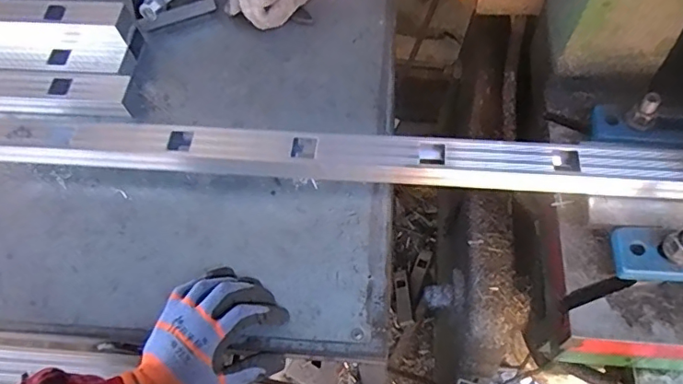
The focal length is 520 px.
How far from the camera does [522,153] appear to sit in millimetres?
527

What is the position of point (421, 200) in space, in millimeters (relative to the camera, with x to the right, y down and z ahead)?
(232, 24, 1498)

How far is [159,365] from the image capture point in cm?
46.7

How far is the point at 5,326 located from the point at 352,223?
363 millimetres

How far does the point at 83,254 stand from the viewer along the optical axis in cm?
56.3

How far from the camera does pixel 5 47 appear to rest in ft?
2.20

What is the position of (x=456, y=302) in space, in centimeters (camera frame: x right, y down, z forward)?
(19.0, 18.3, 84.7)

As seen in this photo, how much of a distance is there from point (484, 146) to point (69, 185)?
0.47 meters

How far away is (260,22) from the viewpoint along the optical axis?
0.66 meters

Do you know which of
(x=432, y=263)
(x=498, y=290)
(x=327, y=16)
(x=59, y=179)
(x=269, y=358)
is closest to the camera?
(x=269, y=358)

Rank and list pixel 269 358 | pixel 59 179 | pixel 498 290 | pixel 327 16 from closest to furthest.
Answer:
pixel 269 358, pixel 59 179, pixel 327 16, pixel 498 290

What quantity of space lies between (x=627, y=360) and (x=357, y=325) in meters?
0.30

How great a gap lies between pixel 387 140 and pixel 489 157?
106 millimetres

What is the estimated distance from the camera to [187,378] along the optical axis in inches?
18.05

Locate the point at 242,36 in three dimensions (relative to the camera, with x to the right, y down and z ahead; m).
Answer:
(-0.130, -0.206, 0.695)

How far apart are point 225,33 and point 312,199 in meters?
0.28

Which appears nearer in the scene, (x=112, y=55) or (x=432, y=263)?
(x=112, y=55)

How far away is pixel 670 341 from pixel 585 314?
0.263 feet

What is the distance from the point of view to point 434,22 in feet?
5.39

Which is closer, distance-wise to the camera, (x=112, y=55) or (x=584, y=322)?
(x=584, y=322)

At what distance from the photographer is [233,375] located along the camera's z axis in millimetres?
478

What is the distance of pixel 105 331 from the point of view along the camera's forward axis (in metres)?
0.52

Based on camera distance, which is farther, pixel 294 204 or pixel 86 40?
pixel 86 40
